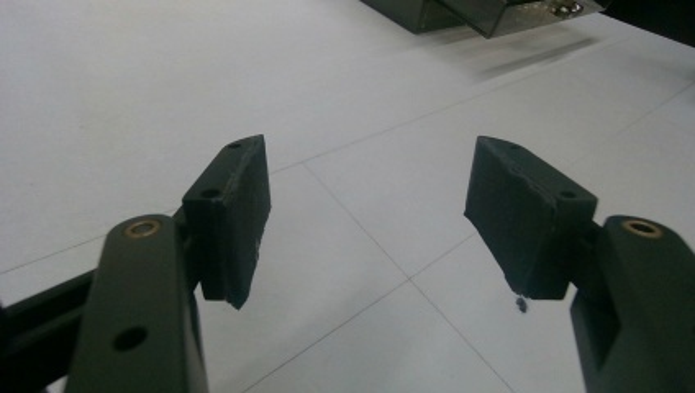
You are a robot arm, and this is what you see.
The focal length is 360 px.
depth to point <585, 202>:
0.075 m
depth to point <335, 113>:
0.251 m
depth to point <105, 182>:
0.181 m
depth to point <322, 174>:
0.207 m
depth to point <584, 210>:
0.076 m
